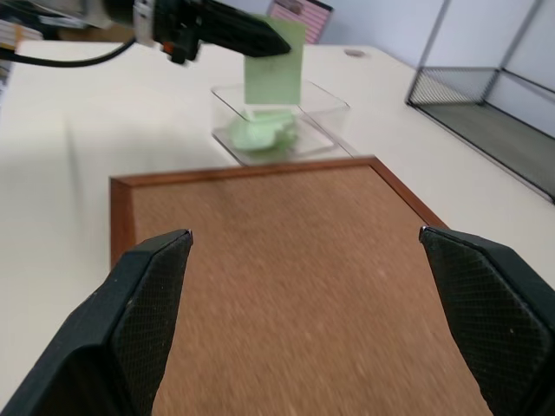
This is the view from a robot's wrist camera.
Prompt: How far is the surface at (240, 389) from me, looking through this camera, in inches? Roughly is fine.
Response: Around 7 inches

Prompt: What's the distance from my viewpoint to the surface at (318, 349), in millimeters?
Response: Around 210 millimeters

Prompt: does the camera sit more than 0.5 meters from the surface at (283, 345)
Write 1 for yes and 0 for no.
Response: 0

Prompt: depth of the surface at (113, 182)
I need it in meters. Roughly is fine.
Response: Around 0.30 meters

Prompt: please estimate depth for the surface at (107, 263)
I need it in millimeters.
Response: Around 244 millimeters

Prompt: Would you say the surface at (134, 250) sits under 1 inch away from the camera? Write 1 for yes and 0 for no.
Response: 0

